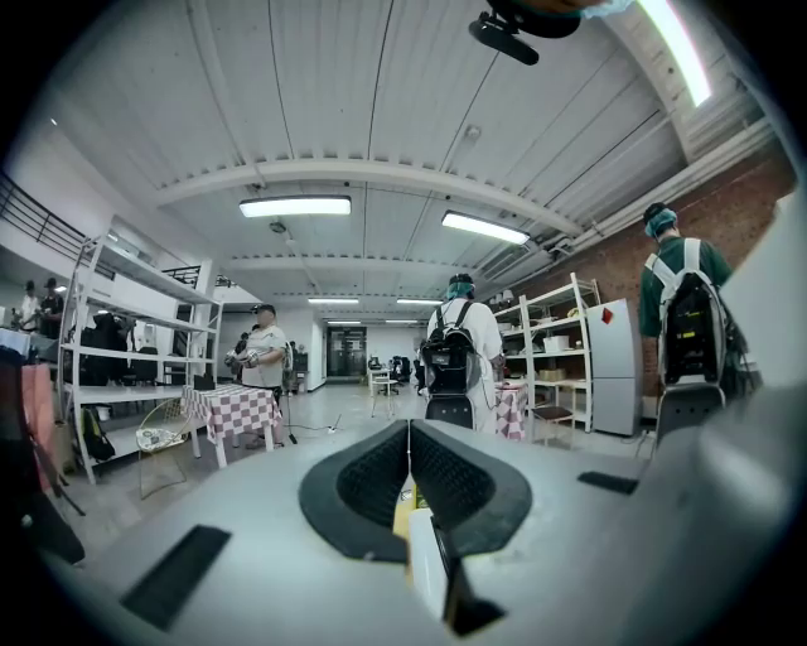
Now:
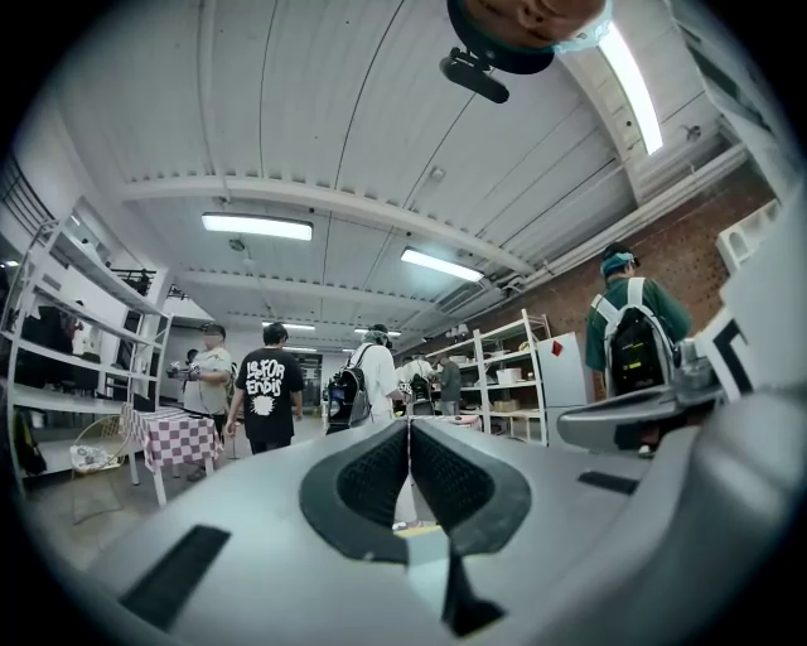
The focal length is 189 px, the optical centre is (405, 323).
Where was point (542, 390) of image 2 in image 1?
[590, 360]
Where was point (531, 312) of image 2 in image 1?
[580, 276]
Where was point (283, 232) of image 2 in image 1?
[321, 209]
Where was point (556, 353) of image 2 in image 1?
[606, 321]
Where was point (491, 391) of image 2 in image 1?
[536, 360]
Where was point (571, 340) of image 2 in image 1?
[622, 307]
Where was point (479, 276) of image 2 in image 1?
[525, 238]
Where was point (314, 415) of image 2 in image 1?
[361, 384]
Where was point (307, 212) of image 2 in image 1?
[342, 186]
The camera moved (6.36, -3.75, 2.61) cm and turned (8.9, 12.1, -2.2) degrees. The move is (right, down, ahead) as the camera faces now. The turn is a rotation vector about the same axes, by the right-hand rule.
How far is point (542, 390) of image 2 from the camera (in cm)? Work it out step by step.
Same point in image 1: (590, 360)
Lens distortion: too large to triangulate
Depth by eye ≈ 214.4 cm
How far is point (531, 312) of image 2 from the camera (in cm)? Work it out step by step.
Same point in image 1: (580, 276)
Lens distortion: too large to triangulate
Depth by eye ≈ 288.2 cm
